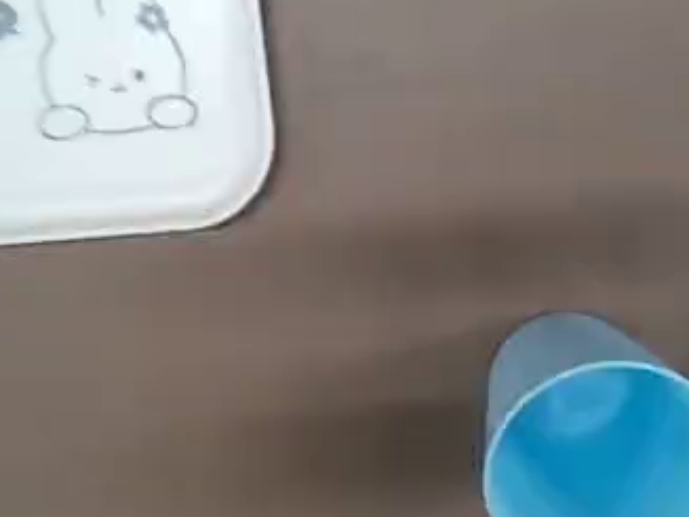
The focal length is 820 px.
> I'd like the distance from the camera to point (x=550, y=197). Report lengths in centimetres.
30.4 cm.
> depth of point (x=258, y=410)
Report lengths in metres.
0.330 m.
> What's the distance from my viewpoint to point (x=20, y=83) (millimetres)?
307 mm.
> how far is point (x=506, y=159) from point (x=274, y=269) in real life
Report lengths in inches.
3.8 in.
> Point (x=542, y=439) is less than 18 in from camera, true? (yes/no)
Yes.
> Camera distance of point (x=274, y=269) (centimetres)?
31.7 cm.
